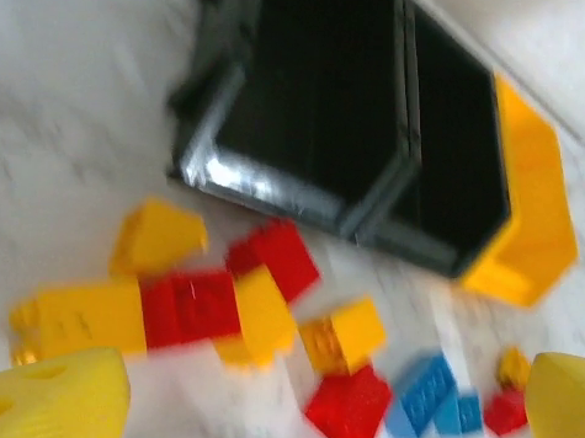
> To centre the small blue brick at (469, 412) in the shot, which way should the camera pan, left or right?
right
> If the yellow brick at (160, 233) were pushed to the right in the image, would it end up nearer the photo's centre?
yes
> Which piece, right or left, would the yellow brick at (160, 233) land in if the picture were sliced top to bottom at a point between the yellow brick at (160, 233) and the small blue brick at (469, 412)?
left
